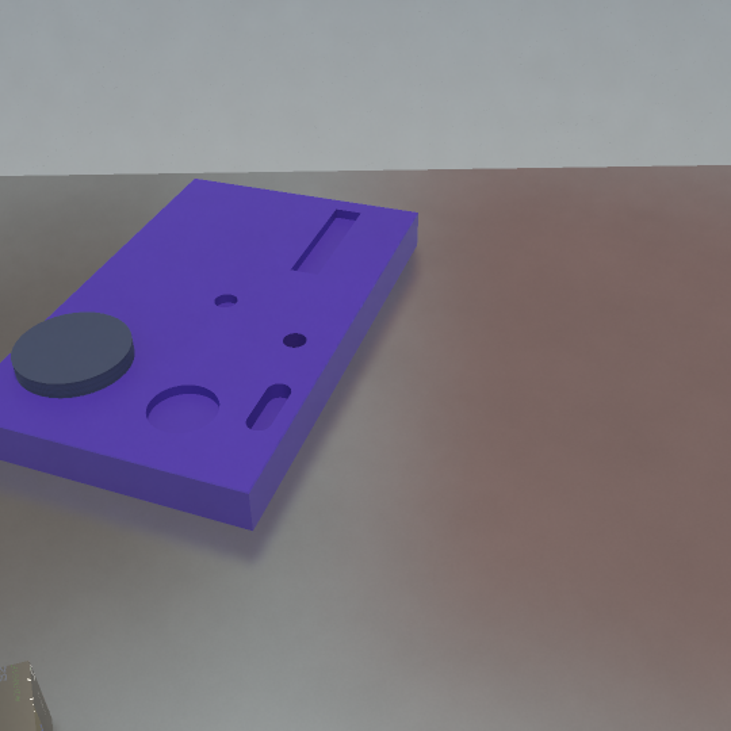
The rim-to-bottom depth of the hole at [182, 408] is 0.005 m.
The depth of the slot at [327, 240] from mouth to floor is 0.005 m.
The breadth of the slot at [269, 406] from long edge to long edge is 0.010 m.
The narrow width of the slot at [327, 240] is 0.014 m.
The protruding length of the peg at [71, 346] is 0.007 m.
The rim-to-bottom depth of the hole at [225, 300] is 0.005 m.
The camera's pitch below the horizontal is 38 degrees.
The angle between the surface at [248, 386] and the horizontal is 0 degrees.
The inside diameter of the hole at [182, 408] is 0.029 m.
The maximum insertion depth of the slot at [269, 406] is 0.007 m.
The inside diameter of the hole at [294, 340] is 0.010 m.
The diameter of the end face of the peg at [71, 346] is 0.050 m.
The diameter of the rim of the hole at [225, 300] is 0.011 m.
